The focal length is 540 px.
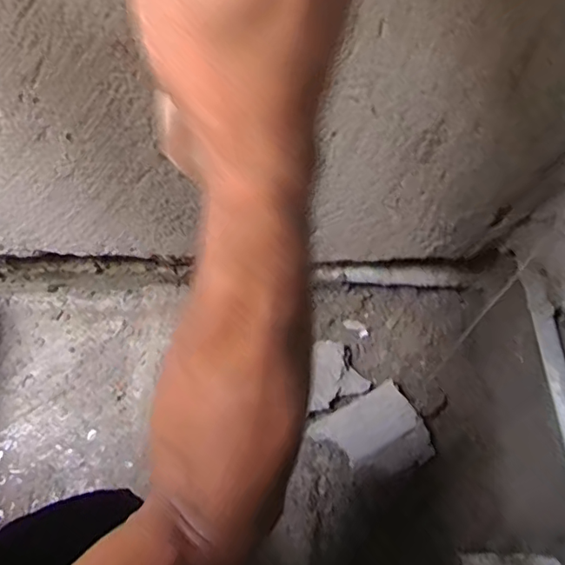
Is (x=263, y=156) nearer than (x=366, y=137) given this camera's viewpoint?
Yes

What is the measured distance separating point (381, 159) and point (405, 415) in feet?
1.087

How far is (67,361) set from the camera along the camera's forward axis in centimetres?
79.0

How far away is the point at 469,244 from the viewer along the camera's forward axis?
25.32 inches

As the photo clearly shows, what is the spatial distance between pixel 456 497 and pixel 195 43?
0.630 metres

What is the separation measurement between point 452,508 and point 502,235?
335mm

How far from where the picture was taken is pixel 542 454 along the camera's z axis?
61.7 cm

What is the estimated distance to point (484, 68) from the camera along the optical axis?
41.4 cm

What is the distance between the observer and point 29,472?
0.718 meters

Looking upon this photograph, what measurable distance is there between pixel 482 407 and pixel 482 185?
0.288 meters

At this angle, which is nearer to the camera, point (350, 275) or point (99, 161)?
point (99, 161)

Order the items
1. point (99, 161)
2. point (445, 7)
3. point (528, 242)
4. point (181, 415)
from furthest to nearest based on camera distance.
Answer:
point (528, 242)
point (99, 161)
point (445, 7)
point (181, 415)

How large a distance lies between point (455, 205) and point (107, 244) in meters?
0.407

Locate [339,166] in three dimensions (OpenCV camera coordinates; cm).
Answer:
(5.5, -11.2, 51.8)

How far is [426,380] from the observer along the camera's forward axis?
0.728 m

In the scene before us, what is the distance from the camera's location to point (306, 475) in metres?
0.660

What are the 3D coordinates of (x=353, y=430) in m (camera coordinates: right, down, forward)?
(0.089, 0.187, 0.678)

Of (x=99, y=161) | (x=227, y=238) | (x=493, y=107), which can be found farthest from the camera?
(x=99, y=161)

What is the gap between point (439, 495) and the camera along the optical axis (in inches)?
26.91

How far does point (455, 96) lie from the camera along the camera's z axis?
44.0cm

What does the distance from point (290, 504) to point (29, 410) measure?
0.388 m

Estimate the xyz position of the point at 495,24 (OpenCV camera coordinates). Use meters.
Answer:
(0.151, -0.183, 0.382)
